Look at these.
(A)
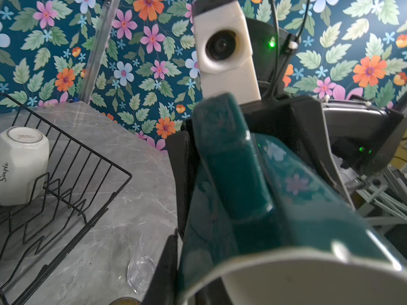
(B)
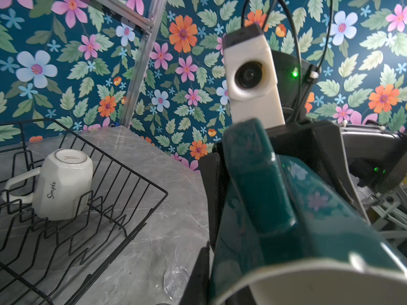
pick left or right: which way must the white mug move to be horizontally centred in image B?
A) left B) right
B
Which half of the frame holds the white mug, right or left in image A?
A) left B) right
A
